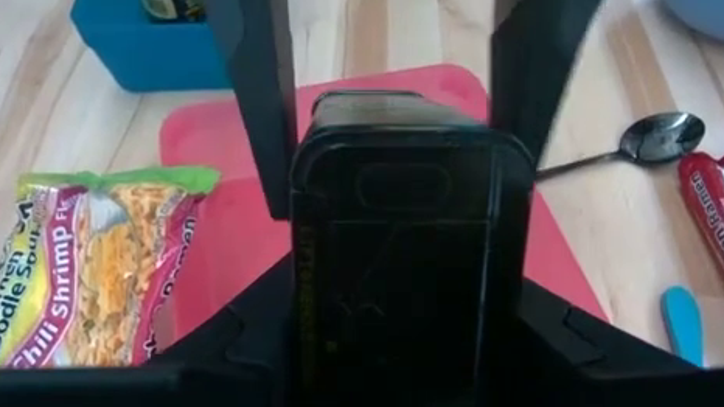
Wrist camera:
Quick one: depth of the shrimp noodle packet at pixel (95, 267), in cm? 22.6
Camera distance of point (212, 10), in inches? 4.0
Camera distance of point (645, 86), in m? 0.400
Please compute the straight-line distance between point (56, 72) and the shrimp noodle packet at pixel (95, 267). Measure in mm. 231
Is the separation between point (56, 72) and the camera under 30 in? yes
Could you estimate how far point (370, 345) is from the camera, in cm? 6.9
